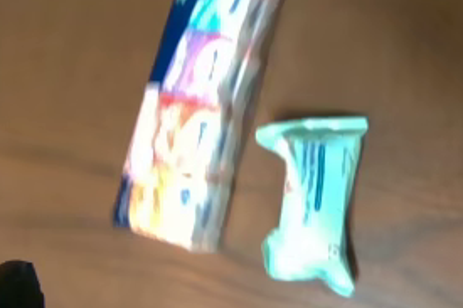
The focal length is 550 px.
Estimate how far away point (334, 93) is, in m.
0.45
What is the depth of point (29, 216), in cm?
50.6
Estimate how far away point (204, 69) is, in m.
0.42
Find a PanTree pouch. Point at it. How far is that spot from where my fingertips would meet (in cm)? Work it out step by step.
Where the fingertips would meet: pixel (273, 293), depth: about 9.5 cm
PanTree pouch: pixel (313, 142), depth: about 40.5 cm
Forward = object depth - fingertip depth = 40.5 - 9.5 = 31.0 cm
Right of the fingertips: about 2.7 cm
Down from the fingertips: about -0.3 cm
Straight-line distance = sqrt(forward^2 + right^2 + down^2) = sqrt(31.0^2 + 2.7^2 + (-0.3)^2) = 31.1 cm
